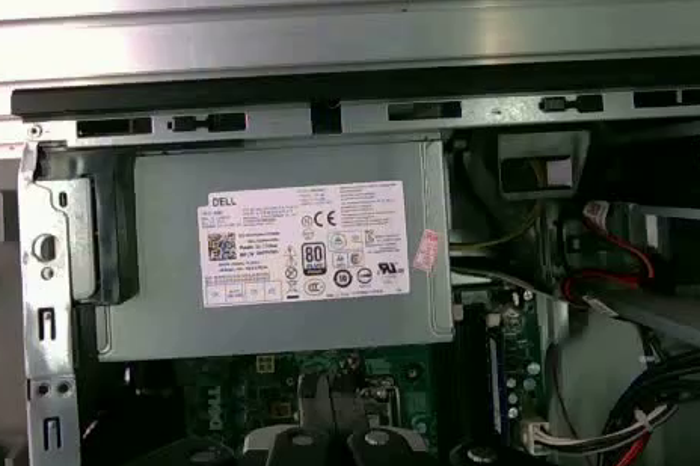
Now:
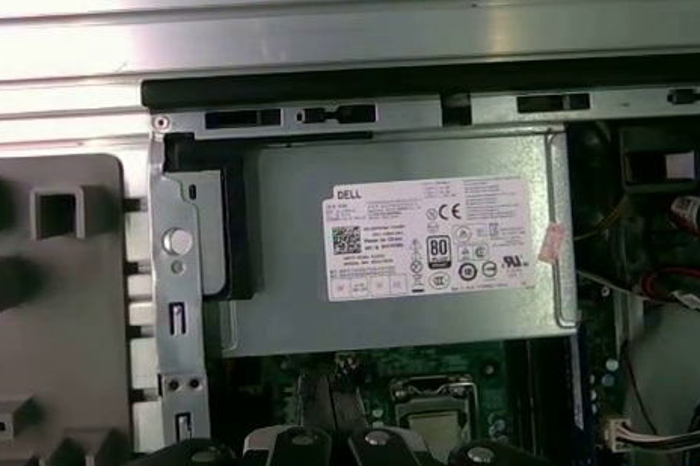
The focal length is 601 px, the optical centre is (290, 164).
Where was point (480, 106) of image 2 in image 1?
[350, 114]
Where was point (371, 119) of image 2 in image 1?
[242, 128]
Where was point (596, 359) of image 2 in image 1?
[518, 363]
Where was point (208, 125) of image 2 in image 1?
[80, 134]
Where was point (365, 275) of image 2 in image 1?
[240, 281]
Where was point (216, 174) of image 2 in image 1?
[86, 181]
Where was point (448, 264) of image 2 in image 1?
[323, 271]
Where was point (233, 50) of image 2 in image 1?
[161, 55]
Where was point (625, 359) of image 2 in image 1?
[551, 363]
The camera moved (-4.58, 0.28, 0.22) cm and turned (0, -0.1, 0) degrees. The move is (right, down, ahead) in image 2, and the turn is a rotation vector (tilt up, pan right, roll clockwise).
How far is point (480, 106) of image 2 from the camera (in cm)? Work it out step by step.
In image 1: (350, 114)
Lens distortion: small
With the camera's turn undone = (350, 114) rotated by (0, 0.1, 0) degrees = (351, 114)
Parallax in x = 351 − 480 = -129 px
Pixels from centre = 351 − 290 = 61 px
Depth = (focal length × move right − pixels from centre × move ahead) ÷ parallax = (601 × (-4.58) − 61 × 0.22) ÷ (-129) = (-2752.58 − 13.42) ÷ (-129) = -2766 ÷ (-129) = 21.4 cm
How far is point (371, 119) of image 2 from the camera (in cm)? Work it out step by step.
In image 1: (242, 128)
Lens distortion: small
With the camera's turn undone = (242, 128) rotated by (0, 0.1, 0) degrees = (243, 128)
Parallax in x = 243 − 371 = -128 px
Pixels from centre = 243 − 290 = -47 px
Depth = (focal length × move right − pixels from centre × move ahead) ÷ parallax = (601 × (-4.58) − (-47) × 0.22) ÷ (-128) = (-2752.58 − (-10.34)) ÷ (-128) = -2742.24 ÷ (-128) = 21.4 cm
